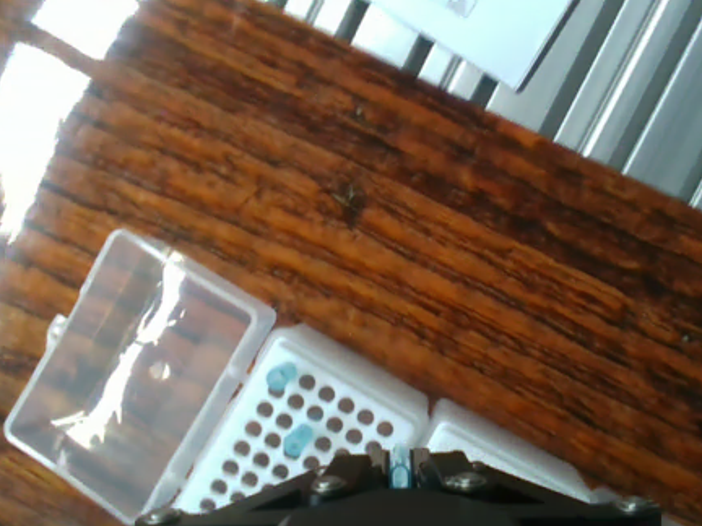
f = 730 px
**Question:** Let me know the depth of the point at x=502, y=325.
**Answer:** 38.4 centimetres

**Question:** distance the point at x=548, y=367 and the point at x=527, y=153
**Answer:** 11.4 centimetres

**Question:** Find the depth of the point at x=548, y=367.
**Answer:** 38.1 centimetres

**Question:** Estimate the camera's range to the point at x=309, y=164.
**Answer:** 39.6 centimetres

**Question:** does the camera sit more than 20 centimetres from the point at x=51, y=192
**Answer:** yep

**Question:** What's the spatial distance between the point at x=51, y=192 and the point at x=309, y=164?
**Answer:** 14.2 centimetres

